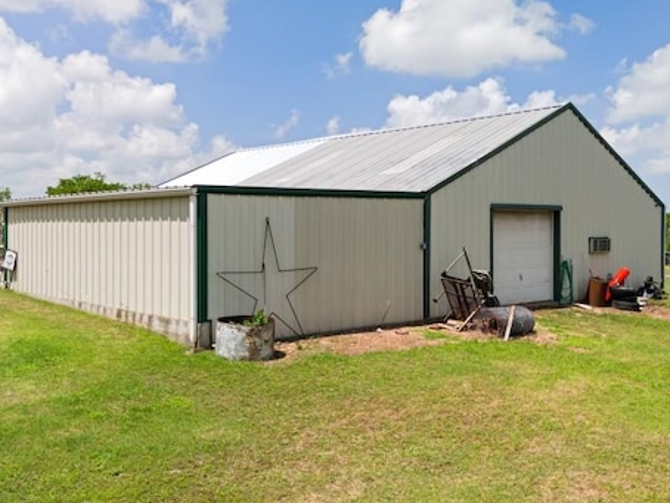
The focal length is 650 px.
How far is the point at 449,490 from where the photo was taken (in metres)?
4.91

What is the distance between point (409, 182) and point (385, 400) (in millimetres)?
6937

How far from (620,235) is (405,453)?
1414 centimetres

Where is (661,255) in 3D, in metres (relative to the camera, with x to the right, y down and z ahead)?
(9.39, 0.12, 18.92)

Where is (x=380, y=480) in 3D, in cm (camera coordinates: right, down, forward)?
(35, 177, 513)

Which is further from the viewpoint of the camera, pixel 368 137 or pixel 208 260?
pixel 368 137

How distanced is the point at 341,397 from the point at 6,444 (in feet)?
11.1

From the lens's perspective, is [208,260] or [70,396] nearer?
[70,396]

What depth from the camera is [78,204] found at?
1313cm

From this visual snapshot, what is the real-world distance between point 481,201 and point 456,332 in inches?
144

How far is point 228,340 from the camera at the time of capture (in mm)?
9073

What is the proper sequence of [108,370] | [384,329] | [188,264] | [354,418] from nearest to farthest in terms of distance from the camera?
[354,418] < [108,370] < [188,264] < [384,329]

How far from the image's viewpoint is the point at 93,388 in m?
7.43

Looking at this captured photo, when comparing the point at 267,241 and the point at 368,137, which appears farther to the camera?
the point at 368,137

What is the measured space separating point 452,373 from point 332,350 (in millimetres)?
2079

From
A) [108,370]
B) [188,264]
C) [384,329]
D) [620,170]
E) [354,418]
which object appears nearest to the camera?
[354,418]

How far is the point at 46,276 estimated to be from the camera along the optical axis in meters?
14.7

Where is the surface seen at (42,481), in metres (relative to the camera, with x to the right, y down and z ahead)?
(-2.18, 1.71, 4.88)

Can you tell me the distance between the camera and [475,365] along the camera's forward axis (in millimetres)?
9006

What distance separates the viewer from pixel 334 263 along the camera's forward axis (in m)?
11.3

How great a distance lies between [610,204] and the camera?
1740cm

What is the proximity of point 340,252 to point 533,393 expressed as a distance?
15.1 ft

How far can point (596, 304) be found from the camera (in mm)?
15947
